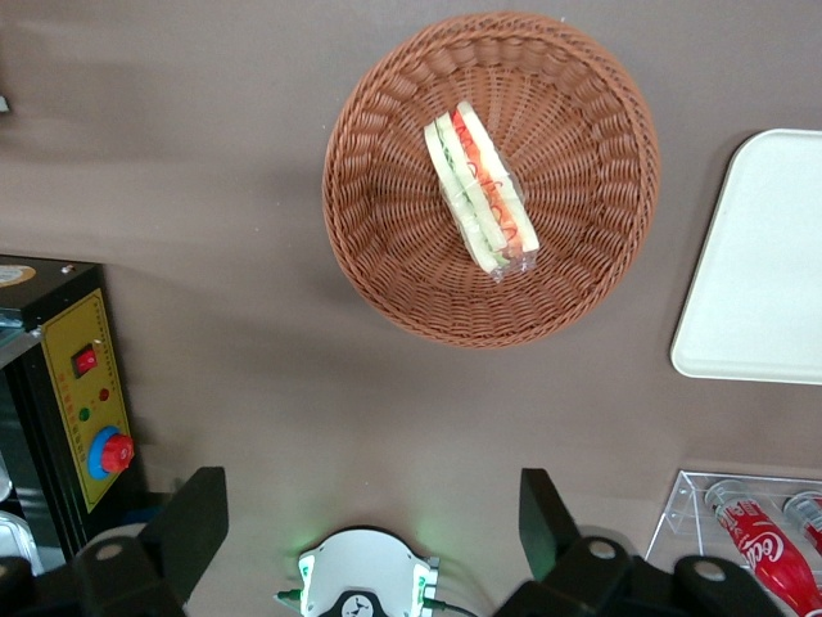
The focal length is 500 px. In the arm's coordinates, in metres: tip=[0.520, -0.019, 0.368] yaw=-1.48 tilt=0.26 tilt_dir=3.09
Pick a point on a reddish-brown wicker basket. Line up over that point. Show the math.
Reddish-brown wicker basket: pixel (563, 112)
Going straight down, the gripper lands at: (413, 220)
Error right in the picture ≈ 0.134 m
Error up in the picture ≈ 0.098 m
Picture right, in the arm's axes = (cos(yaw), sin(yaw)) = (cos(-1.48), sin(-1.48)) = (0.091, -0.996)
Picture up, in the arm's axes = (-sin(yaw), cos(yaw)) = (0.996, 0.091)
Move = error right × picture right + error up × picture up = 0.134 × (0.091, -0.996) + 0.098 × (0.996, 0.091) = (0.110, -0.125) m
New position = tip + move = (0.520, -0.019) + (0.110, -0.125) = (0.630, -0.144) m
Length of the move = √(0.110² + (-0.125)²) = 0.167 m
Already lined up (within 0.02 m)? 0.167 ≥ 0.02, so no
